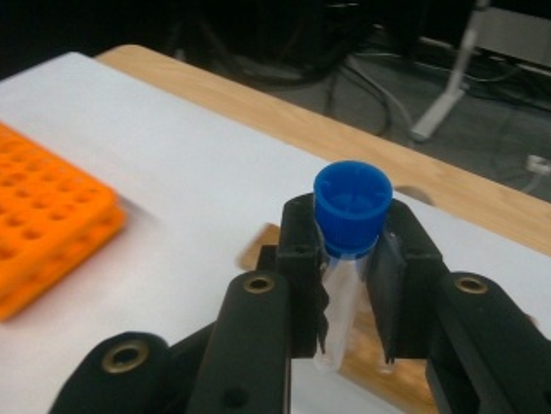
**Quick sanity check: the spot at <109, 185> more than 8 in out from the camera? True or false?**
true

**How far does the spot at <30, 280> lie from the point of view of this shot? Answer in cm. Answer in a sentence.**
The estimated depth of the spot at <30, 280> from the camera is 29.5 cm.

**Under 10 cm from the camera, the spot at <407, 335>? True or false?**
true

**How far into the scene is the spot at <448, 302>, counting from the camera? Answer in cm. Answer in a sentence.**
Relative to the camera, the spot at <448, 302> sits at a depth of 6.2 cm.

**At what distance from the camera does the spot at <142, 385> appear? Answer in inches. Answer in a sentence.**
The distance from the camera to the spot at <142, 385> is 2.1 in.

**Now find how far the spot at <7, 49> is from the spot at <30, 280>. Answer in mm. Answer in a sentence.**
The spot at <30, 280> and the spot at <7, 49> are 1081 mm apart.

